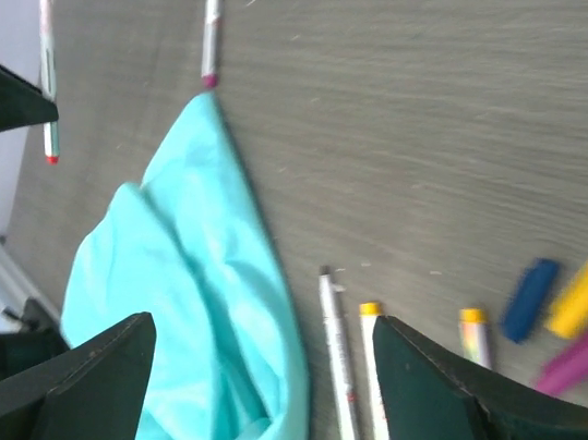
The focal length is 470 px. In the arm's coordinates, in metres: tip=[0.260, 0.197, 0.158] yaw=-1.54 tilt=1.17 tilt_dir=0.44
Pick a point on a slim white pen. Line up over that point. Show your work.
Slim white pen: pixel (345, 394)
Spot straight below the gripper: (445, 326)
Offset right in the image ≈ -0.062 m
Offset up in the image ≈ -0.042 m
Image right, in the arm's axes = (cos(yaw), sin(yaw)) = (cos(-1.54), sin(-1.54)) = (0.031, -1.000)
Image up, in the arm's axes = (-sin(yaw), cos(yaw)) = (1.000, 0.031)
Move = offset right × image right + offset up × image up = -0.062 × (0.031, -1.000) + (-0.042) × (1.000, 0.031) = (-0.044, 0.061) m
New position = tip + move = (0.260, 0.197) + (-0.044, 0.061) = (0.216, 0.258) m
Distance to move = √((-0.044)² + 0.061²) = 0.075 m
Lined up already (within 0.02 m)? 0.075 ≥ 0.02, so no
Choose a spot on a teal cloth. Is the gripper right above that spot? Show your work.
Teal cloth: pixel (175, 260)
Spot straight below the gripper: (445, 326)
Offset right in the image ≈ -0.211 m
Offset up in the image ≈ 0.054 m
Image right, in the arm's axes = (cos(yaw), sin(yaw)) = (cos(-1.54), sin(-1.54)) = (0.031, -1.000)
Image up, in the arm's axes = (-sin(yaw), cos(yaw)) = (1.000, 0.031)
Move = offset right × image right + offset up × image up = -0.211 × (0.031, -1.000) + 0.054 × (1.000, 0.031) = (0.047, 0.213) m
New position = tip + move = (0.260, 0.197) + (0.047, 0.213) = (0.307, 0.410) m
Distance to move = √(0.047² + 0.213²) = 0.218 m
Lined up (within 0.02 m)? 0.218 ≥ 0.02, so no
